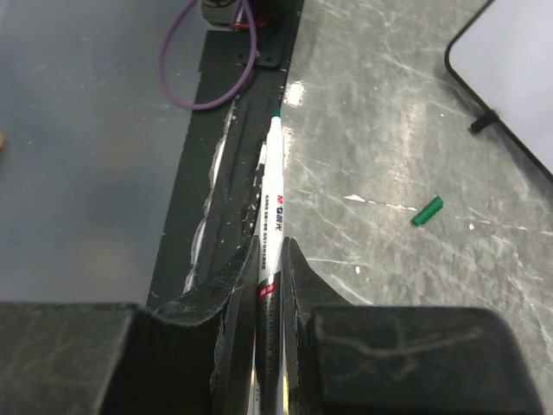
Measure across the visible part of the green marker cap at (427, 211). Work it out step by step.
True size ≈ 4.4 cm
Endpoints: (414, 224), (442, 199)
Size in pixels = √((442 − 414)² + (224 − 199)²) = 38 px
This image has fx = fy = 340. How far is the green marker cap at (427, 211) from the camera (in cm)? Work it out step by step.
Depth = focal length × true size ÷ size in pixels = 340 × 4.4 ÷ 38 = 39.4 cm
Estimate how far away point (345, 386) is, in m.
0.030
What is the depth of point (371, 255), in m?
0.408
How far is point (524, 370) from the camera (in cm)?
3.1
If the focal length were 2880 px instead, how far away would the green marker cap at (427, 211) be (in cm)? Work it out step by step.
Depth = focal length × true size ÷ size in pixels = 2880 × 4.4 ÷ 38 = 333.5 cm
